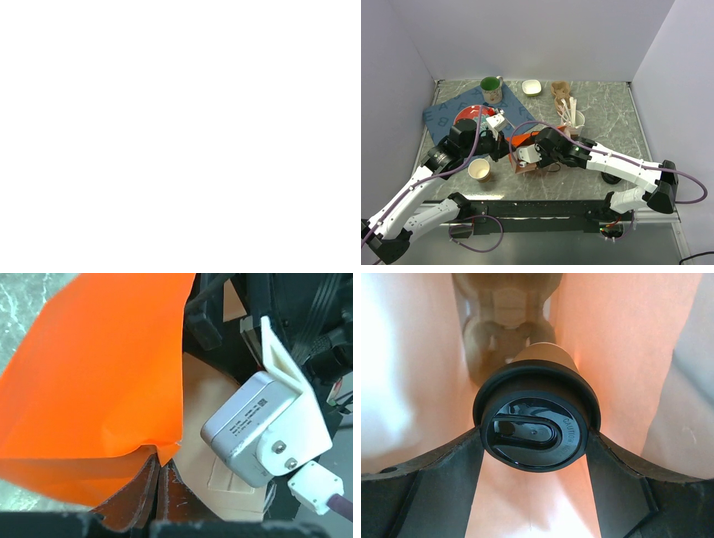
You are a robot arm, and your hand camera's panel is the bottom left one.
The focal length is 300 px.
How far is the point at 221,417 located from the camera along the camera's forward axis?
134 mm

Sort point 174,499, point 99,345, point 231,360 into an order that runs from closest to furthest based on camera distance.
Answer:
1. point 174,499
2. point 99,345
3. point 231,360

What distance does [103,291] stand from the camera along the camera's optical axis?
21.1 cm

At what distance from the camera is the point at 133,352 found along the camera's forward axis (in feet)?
0.571

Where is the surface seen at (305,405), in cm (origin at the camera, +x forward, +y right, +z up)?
(12.2, 5.2, 0.0)

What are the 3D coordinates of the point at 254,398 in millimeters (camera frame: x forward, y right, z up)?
(131, 33, 3)

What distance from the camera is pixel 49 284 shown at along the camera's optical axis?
45.4 centimetres

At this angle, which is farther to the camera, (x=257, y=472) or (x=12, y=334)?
(x=12, y=334)

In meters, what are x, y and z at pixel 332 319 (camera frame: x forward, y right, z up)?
(0.158, 0.080, 0.044)

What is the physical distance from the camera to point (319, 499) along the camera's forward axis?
137mm

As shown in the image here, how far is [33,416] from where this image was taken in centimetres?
18.9

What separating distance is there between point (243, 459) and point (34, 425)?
0.431ft

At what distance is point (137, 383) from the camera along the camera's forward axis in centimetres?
16.3

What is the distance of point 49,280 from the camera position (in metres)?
0.456

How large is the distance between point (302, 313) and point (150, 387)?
8.8cm

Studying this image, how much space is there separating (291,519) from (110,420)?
0.380 meters

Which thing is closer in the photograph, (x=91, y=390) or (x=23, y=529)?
(x=23, y=529)

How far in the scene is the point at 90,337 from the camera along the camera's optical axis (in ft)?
0.641

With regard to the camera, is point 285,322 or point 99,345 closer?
point 285,322

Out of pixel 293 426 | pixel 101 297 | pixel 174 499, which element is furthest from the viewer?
pixel 101 297

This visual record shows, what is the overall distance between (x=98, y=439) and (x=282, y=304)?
12.0 cm

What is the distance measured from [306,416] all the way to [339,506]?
45 mm

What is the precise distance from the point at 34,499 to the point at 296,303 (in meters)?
0.346
